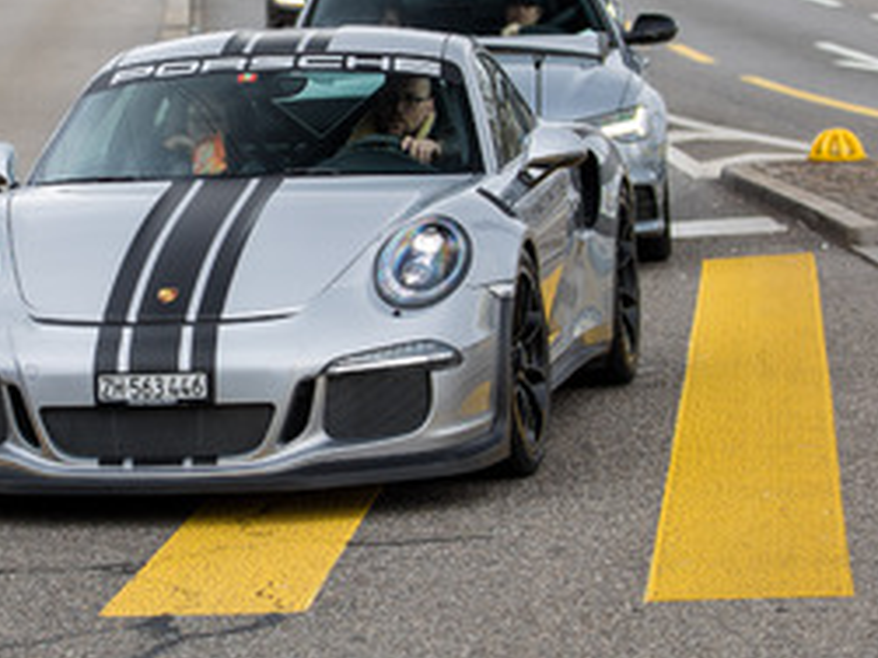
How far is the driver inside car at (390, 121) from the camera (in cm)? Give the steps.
Edges: (350, 144), (441, 144)
Physical size: about 30.7 cm
Size in the image = 441 - 350 = 91 px
Focal length: about 3110 px
Distance from the camera = focal length * physical size / size in the image = 3110 * 30.7 / 91 = 1049.2 cm
